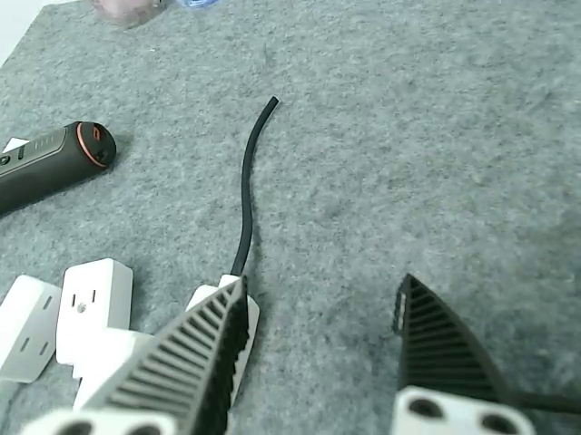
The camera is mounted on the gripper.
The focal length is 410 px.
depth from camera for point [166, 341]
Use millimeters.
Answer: 95 mm
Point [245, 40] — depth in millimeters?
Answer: 320 mm
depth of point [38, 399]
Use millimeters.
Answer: 209 mm
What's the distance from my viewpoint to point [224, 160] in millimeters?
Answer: 257 mm
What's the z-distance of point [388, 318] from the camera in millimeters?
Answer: 175 mm
